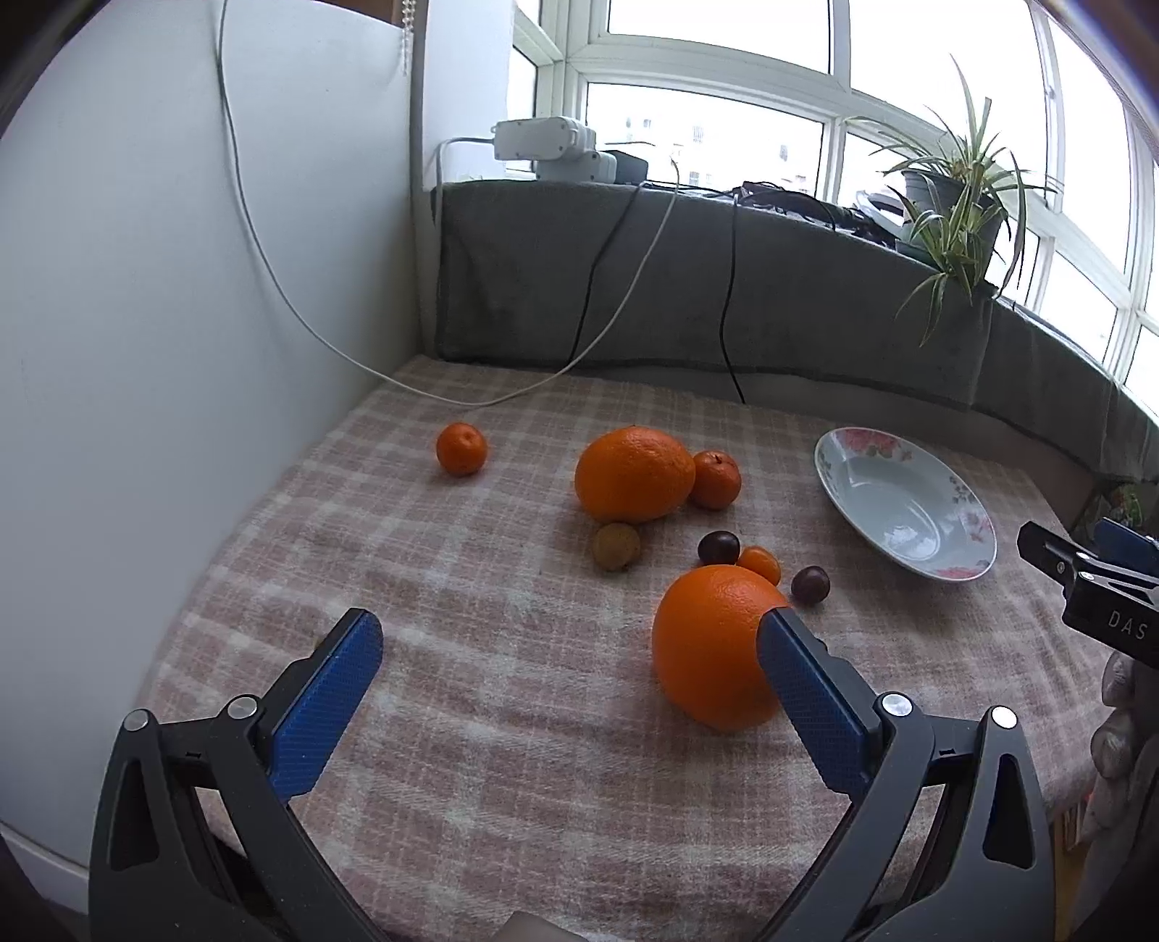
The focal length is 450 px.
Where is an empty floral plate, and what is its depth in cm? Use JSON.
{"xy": [855, 464], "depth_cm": 32.3}
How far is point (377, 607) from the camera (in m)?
0.22
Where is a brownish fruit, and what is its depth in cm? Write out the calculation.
Pixel: (616, 545)
Opposite edges: (591, 551), (641, 543)
Apparent span = sqrt((641 - 591)^2 + (551 - 543)^2) = 51 px
Physical span ≈ 2.9 cm
Distance = focal length * physical span / apparent span = 450 * 2.9 / 51 = 25.6 cm
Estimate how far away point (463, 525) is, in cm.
27.2
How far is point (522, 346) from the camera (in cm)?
47.7
